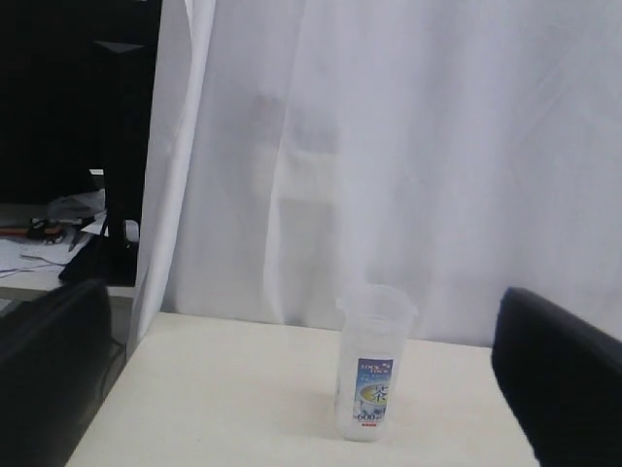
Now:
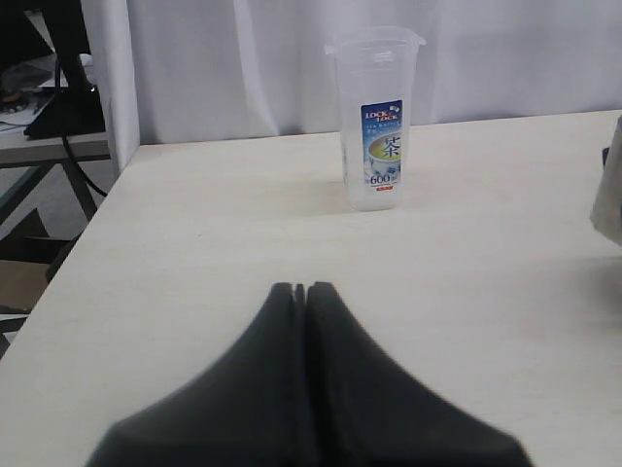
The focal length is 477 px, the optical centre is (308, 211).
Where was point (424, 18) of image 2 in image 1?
[423, 257]
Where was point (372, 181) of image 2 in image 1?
[359, 417]
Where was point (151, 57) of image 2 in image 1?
[189, 247]
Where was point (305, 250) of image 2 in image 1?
out of view
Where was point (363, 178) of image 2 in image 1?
[352, 413]
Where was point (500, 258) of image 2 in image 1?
out of view
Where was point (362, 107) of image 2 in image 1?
[360, 359]
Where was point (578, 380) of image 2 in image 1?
out of view
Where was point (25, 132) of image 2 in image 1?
[60, 276]
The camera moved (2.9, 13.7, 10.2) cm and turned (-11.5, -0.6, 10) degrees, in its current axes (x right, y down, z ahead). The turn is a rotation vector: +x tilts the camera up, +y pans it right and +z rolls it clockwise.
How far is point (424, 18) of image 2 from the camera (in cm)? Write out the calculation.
Match in image 1: (423, 257)
Lens distortion: small
Corrected for the turn = (423, 257) rotated by (11.5, 0.6, -10) degrees = (427, 140)
Parallax in y = 140 − 18 = 122 px
Pixels from centre = 140 − 211 = -71 px
Depth = (focal length × move down − pixels from centre × move ahead) / parallax = (477 × 13.7 − (-71) × 10.2) / 122 = (6534.9 − (-724.2)) / 122 = 7259.1 / 122 = 59.5 cm
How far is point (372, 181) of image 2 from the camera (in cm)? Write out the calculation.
Match in image 1: (359, 417)
Lens distortion: small
Corrected for the turn = (359, 417) rotated by (11.5, 0.6, -10) degrees = (386, 300)
Parallax in y = 300 − 181 = 119 px
Pixels from centre = 300 − 211 = 89 px
Depth = (focal length × move down − pixels from centre × move ahead) / parallax = (477 × 13.7 − 89 × 10.2) / 119 = (6534.9 − 907.8) / 119 = 5627.1 / 119 = 47.3 cm
